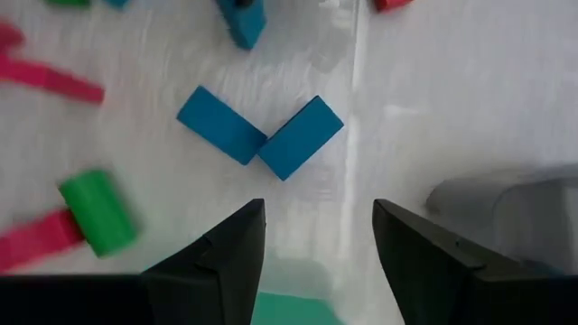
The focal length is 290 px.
> Which arrow key, left or right, moves a cursor on this image from the blue block at [208, 116] toward the green block at [88, 193]?
left
> If the gripper were directly over the green block at [88, 193] but should be over the blue block at [208, 116], which way should it shift to correct the error, right or left?
right
> To slide the red block at [41, 238] away from the centre of the photo, which side of it should you push on, left or right?
right
> Where, right or left, would the red block at [41, 238] be in a left-right mirrored copy of the picture?
right
> Viewing this photo on a small screen that starts at the top and scrolls down, which of the blue block at [208, 116] or the red block at [41, 238] comes into view last?
the red block
